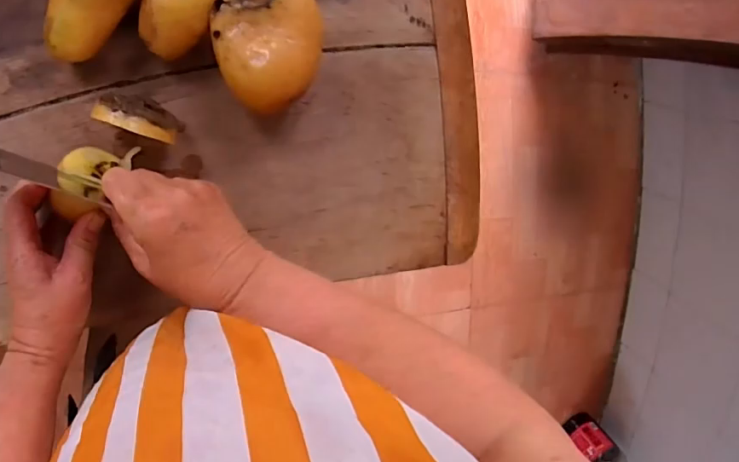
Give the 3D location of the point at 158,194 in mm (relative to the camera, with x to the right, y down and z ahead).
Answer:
(-121, -25, 289)

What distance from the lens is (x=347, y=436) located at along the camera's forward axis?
0.631 feet

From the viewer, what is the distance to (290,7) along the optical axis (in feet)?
1.059

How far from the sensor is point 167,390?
0.233 m

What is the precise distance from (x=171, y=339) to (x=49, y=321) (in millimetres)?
85

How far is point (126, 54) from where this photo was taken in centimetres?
34.1

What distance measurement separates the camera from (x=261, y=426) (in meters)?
0.199

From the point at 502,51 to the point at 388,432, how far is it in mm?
1160

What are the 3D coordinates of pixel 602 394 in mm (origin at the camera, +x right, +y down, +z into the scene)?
(791, 480, 1551)

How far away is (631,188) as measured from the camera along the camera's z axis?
1388 millimetres

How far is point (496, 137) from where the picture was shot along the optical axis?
1.223 m

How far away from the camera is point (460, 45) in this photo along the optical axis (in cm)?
42.4

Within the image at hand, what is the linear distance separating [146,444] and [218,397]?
41 millimetres

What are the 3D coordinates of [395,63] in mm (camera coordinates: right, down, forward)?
(26, -136, 413)

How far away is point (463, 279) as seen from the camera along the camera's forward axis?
51.38 inches
